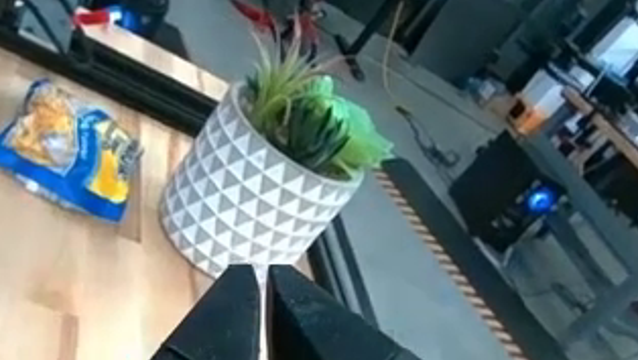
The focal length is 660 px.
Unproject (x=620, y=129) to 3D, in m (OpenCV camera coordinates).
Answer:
(1.491, -0.255, 3.600)

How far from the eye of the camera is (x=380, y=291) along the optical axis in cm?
267.3

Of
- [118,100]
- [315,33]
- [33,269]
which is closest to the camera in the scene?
[33,269]

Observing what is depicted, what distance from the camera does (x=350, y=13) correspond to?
5136 mm

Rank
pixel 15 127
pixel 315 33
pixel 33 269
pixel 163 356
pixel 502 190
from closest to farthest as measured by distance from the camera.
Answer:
pixel 163 356, pixel 33 269, pixel 15 127, pixel 502 190, pixel 315 33

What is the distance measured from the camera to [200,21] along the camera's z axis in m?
3.77

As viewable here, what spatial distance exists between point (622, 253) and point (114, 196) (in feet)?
10.98

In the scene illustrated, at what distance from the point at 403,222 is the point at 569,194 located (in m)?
0.96

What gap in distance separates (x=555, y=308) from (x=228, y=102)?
352.0 centimetres

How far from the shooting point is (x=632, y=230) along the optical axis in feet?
11.66

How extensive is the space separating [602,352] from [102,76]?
352.3 cm

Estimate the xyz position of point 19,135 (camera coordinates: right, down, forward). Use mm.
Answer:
(-221, -34, 461)

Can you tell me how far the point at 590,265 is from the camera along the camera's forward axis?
3701 mm

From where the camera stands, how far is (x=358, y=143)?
0.52 m

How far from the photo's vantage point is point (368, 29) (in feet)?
17.05

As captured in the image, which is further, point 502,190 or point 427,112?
point 427,112

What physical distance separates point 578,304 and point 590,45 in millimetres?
2250

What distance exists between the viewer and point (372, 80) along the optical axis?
5.03m

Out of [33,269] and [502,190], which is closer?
[33,269]

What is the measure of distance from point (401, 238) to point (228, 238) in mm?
2703

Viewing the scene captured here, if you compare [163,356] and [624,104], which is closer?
[163,356]

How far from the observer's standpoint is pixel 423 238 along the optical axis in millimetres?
3340

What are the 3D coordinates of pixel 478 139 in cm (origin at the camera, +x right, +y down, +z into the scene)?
(119.9, -31.4, 537.2)
